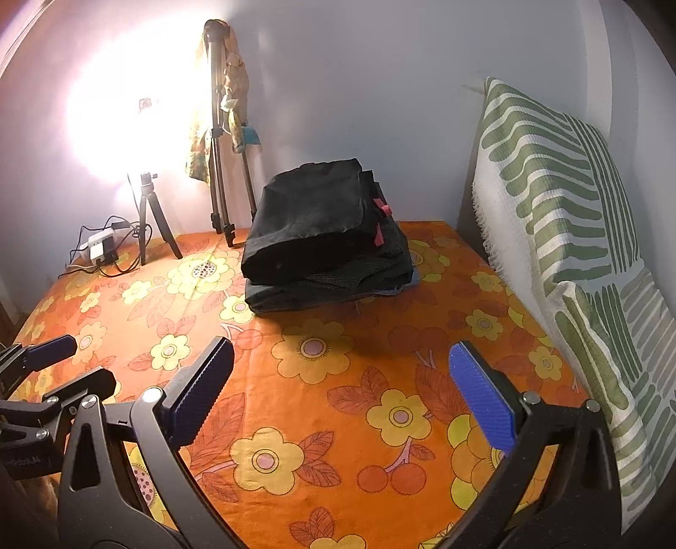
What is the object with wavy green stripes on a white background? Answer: A cushion
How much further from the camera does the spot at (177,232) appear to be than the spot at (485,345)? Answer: Depth difference is 287 millimetres.
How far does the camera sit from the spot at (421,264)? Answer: 502 millimetres, roughly.
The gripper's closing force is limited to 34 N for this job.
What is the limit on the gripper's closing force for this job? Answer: 34 N
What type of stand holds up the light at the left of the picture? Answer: Tripod
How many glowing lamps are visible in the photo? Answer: One
